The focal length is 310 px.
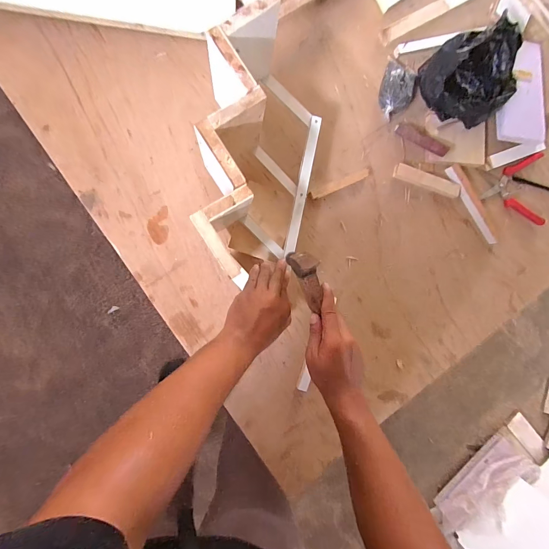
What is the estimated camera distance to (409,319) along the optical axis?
60.8cm

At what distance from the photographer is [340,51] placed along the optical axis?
0.586m

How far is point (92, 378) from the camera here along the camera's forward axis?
121.5 centimetres

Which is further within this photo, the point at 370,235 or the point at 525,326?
the point at 525,326

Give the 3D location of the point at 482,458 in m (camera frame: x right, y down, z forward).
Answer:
(0.925, 0.817, 1.339)

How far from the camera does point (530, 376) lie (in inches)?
56.89

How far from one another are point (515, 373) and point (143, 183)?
1.775 metres

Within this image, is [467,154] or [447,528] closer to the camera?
[467,154]

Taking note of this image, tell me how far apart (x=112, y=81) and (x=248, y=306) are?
0.448 metres

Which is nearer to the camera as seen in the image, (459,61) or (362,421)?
(362,421)

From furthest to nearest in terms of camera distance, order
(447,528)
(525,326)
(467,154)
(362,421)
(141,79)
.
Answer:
1. (525,326)
2. (447,528)
3. (467,154)
4. (141,79)
5. (362,421)

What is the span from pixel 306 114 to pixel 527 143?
1.552ft

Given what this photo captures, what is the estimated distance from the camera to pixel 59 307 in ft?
3.780

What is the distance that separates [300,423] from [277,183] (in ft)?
1.459

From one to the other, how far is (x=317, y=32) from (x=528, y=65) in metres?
0.443

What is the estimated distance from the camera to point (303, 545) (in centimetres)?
133.0

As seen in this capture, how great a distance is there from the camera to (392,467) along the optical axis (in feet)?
1.293

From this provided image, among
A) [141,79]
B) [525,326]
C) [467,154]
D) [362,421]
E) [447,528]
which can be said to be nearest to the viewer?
[362,421]

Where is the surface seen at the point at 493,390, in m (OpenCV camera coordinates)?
(1.038, 0.552, 1.430)

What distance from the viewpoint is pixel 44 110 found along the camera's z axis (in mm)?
505

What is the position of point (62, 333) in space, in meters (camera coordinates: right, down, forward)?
(-0.785, 0.218, 1.163)

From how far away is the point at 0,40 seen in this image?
49.0 centimetres

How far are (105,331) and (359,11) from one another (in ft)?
4.087
